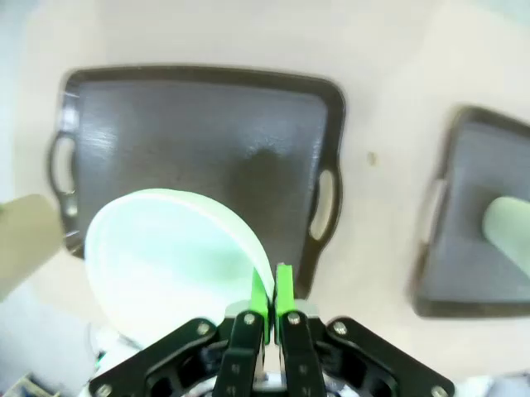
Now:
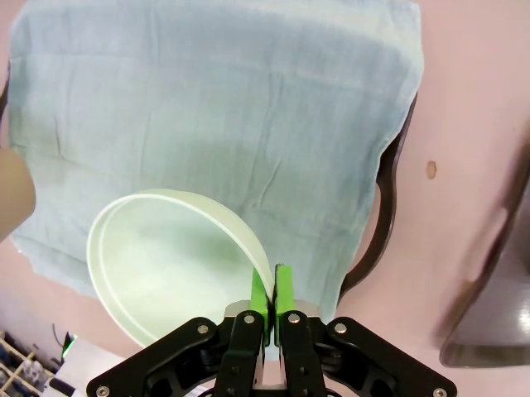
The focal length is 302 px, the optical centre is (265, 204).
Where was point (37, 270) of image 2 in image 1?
[82, 276]
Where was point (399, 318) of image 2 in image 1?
[373, 279]
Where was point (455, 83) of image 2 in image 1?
[379, 95]
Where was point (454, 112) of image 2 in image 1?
[381, 116]
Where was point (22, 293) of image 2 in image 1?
[66, 301]
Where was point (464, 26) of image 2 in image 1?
[382, 52]
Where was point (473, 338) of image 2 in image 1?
[445, 295]
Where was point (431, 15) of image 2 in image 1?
[356, 51]
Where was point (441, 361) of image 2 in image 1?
[417, 313]
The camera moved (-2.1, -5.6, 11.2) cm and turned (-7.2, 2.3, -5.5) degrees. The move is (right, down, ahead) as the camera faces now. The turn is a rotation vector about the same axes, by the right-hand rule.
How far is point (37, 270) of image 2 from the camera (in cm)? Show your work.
Same point in image 1: (82, 276)
Lens distortion: too large to triangulate
Depth ≈ 33.4 cm
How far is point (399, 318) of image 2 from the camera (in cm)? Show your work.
Same point in image 1: (373, 279)
Lens distortion: too large to triangulate
Depth ≈ 28.3 cm
